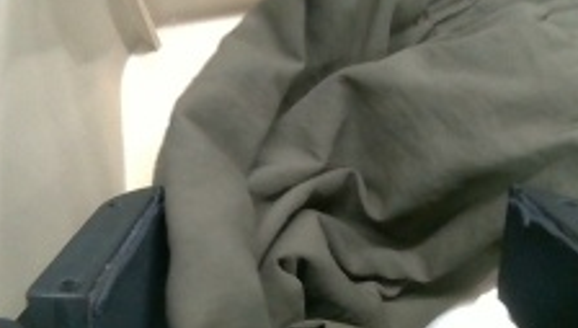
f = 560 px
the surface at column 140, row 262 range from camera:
7.9cm
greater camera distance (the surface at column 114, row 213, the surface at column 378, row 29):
the surface at column 378, row 29
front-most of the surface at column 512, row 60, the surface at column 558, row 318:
the surface at column 558, row 318
